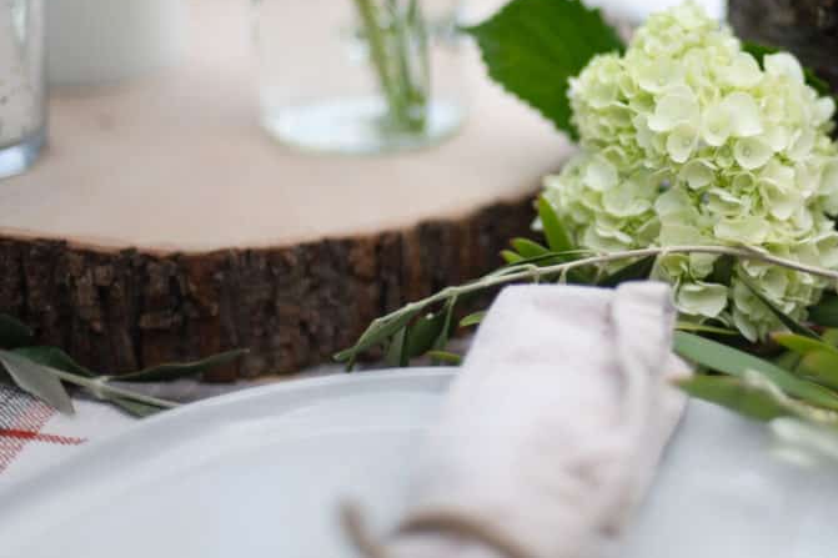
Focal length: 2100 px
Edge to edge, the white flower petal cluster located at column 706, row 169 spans 95 mm.
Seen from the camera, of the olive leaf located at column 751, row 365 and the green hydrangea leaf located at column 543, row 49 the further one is the green hydrangea leaf.
